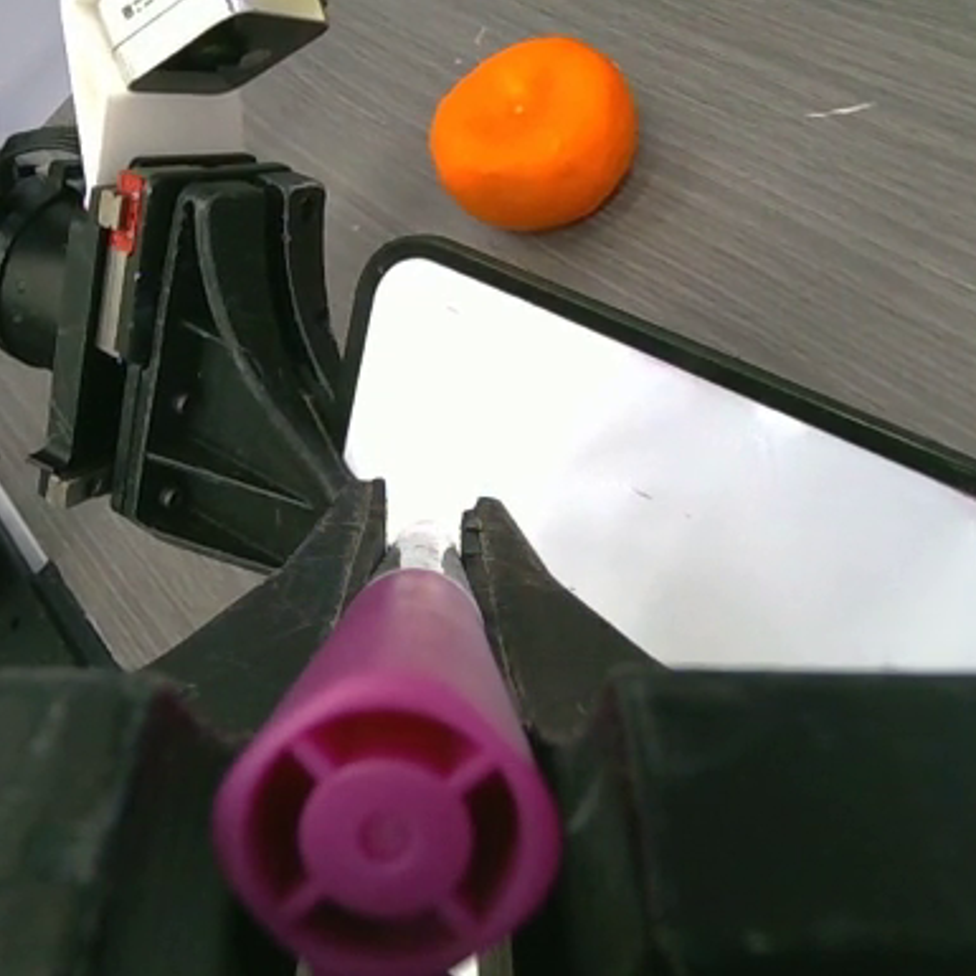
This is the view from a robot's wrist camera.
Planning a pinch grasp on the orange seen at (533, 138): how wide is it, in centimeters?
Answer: about 8.2 centimeters
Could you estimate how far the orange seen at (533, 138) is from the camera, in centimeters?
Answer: about 38.4 centimeters
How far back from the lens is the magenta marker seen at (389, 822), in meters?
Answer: about 0.054 meters
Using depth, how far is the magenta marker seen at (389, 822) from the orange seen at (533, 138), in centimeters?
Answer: about 35.5 centimeters
